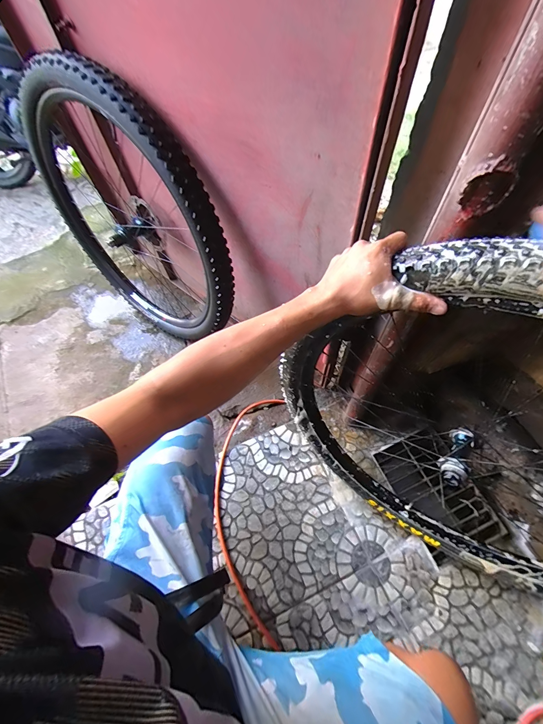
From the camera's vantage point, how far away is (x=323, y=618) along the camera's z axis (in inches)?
28.00

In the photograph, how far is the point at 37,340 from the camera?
113.1 cm

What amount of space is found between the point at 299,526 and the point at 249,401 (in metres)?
0.384

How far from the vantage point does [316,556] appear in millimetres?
766

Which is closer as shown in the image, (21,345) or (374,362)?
(374,362)

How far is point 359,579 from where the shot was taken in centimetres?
74.6

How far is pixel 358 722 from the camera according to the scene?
40.7 cm

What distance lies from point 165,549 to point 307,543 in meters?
0.414

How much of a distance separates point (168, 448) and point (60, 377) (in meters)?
0.802

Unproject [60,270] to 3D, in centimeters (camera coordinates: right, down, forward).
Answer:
(-87.2, -37.8, 127.5)

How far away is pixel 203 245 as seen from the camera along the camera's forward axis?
25.76 inches

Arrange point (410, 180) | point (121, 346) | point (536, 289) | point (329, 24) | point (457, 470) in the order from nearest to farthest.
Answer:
point (536, 289), point (329, 24), point (410, 180), point (457, 470), point (121, 346)

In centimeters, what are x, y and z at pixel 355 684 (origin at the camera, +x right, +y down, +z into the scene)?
(11.8, 45.6, 44.1)

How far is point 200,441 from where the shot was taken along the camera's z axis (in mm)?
617

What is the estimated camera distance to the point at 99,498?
2.819ft

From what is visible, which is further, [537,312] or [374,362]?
[374,362]

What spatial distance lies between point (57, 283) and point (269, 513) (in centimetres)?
119.0

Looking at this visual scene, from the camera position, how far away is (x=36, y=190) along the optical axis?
5.204 feet

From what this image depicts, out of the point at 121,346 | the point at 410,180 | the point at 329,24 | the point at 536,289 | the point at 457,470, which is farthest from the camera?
the point at 121,346

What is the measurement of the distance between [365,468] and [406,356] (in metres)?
0.414

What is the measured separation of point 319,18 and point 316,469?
33.63 inches

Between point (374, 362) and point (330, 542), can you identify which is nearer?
point (374, 362)

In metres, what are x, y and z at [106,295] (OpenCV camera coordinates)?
(-0.636, -0.258, 1.190)
